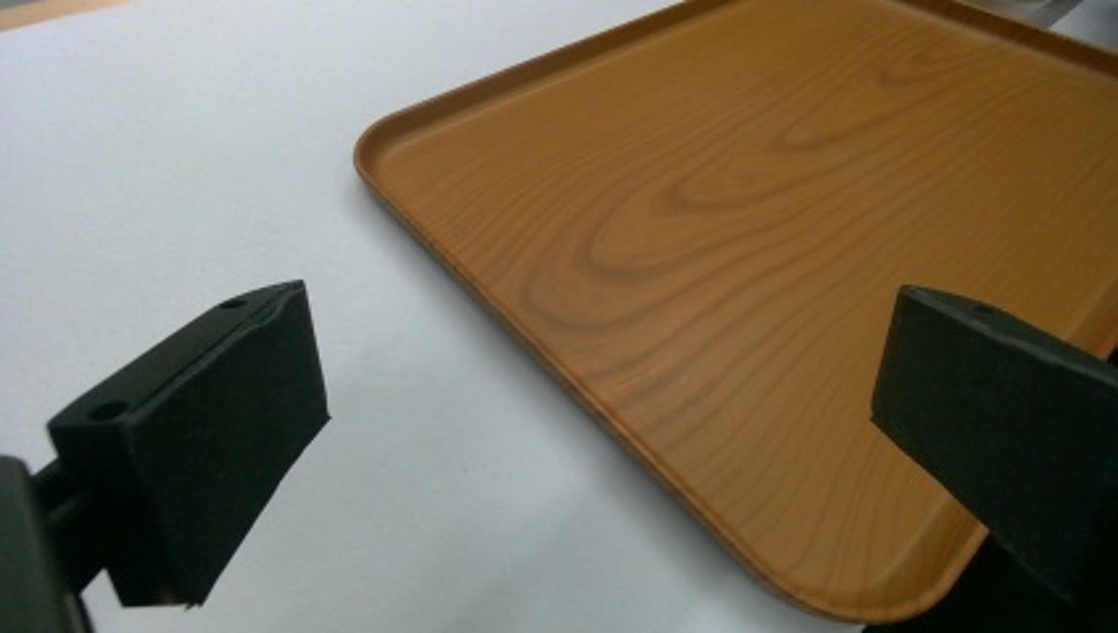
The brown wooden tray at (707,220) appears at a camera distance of 24 cm.
